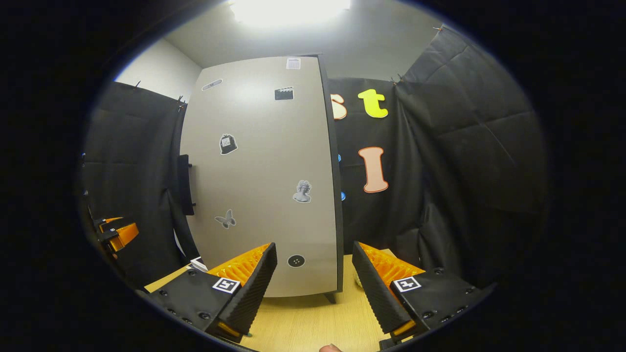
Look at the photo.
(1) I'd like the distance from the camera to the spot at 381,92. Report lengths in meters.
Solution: Around 0.892 meters.
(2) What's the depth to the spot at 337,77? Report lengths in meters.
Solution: Maybe 0.929 meters.
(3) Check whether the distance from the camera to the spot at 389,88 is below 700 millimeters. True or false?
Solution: false
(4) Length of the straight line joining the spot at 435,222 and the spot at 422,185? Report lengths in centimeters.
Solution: I'd say 27.6 centimeters.
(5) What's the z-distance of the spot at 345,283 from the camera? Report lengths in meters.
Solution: Estimated at 0.486 meters.
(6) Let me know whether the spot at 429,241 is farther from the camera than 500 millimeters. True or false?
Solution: true
